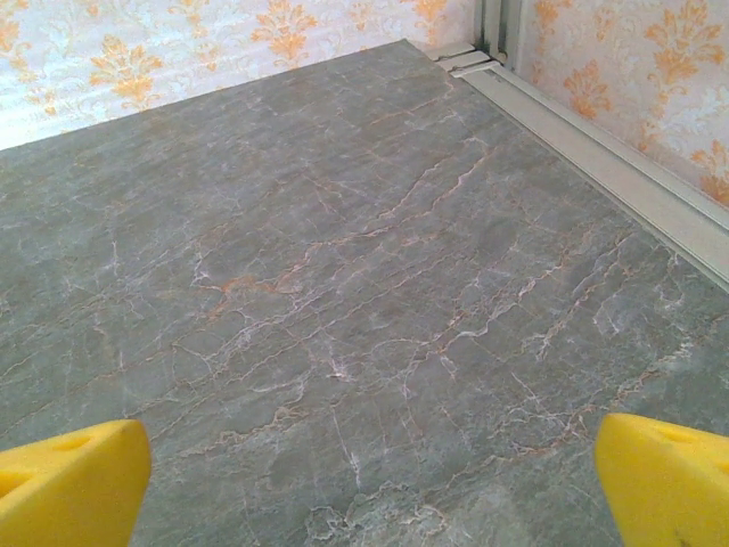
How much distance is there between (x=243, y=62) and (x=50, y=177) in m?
0.189

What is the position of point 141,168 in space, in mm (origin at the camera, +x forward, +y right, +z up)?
(332, -171, 76)

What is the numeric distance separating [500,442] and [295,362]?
90 millimetres

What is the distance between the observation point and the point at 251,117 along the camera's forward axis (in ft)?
1.199

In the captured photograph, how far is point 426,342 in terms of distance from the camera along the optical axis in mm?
194

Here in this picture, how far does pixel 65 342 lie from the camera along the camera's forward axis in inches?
8.72

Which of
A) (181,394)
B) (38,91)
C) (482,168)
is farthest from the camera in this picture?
(38,91)

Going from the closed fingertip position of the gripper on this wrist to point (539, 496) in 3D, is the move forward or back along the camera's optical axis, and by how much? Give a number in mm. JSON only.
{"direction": "forward", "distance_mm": 53}

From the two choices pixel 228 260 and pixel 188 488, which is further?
pixel 228 260

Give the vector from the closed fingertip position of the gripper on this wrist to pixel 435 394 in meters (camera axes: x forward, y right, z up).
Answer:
(0.083, 0.026, -0.014)

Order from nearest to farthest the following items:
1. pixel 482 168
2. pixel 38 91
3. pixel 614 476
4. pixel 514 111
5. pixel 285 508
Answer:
1. pixel 614 476
2. pixel 285 508
3. pixel 482 168
4. pixel 514 111
5. pixel 38 91

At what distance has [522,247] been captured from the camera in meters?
0.225

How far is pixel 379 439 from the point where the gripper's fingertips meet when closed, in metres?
0.079

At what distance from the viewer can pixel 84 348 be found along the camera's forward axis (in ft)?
0.713

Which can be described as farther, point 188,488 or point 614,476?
point 188,488

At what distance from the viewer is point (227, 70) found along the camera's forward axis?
406mm

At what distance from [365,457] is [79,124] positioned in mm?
400

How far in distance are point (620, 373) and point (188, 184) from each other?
280 mm

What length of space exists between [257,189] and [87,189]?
5.33 inches

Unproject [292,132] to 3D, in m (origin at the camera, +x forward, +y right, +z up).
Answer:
(0.339, -0.059, 0.104)

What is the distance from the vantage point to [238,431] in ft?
0.580

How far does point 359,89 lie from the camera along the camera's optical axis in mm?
374

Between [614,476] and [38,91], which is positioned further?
[38,91]

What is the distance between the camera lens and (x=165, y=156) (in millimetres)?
339

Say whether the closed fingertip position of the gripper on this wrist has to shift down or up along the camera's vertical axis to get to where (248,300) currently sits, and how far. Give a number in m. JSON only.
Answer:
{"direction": "up", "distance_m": 0.020}

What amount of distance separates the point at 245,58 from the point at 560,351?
0.372 meters

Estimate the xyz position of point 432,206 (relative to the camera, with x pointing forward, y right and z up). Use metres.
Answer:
(0.256, 0.036, 0.036)
